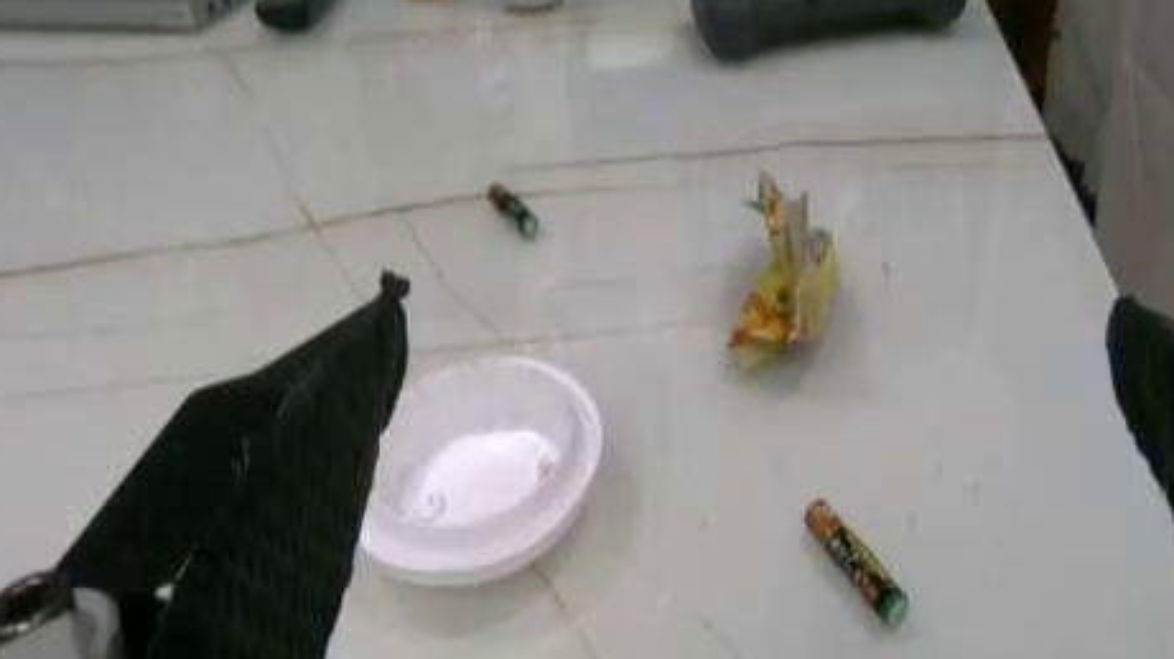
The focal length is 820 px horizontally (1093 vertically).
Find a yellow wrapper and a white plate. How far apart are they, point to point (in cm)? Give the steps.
Yellow wrapper: at (788, 309), depth ≈ 34.9 cm
White plate: at (492, 441), depth ≈ 32.9 cm
Offset in the image plane ≈ 12.7 cm
Depth offset = 34.9 − 32.9 = 2.0 cm
Total distance = √(offset in the image plane² + depth offset²) = √(12.7² + 2.0²) = 12.9 cm
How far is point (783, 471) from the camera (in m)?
0.31
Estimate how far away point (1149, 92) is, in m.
1.53
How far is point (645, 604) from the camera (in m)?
0.27
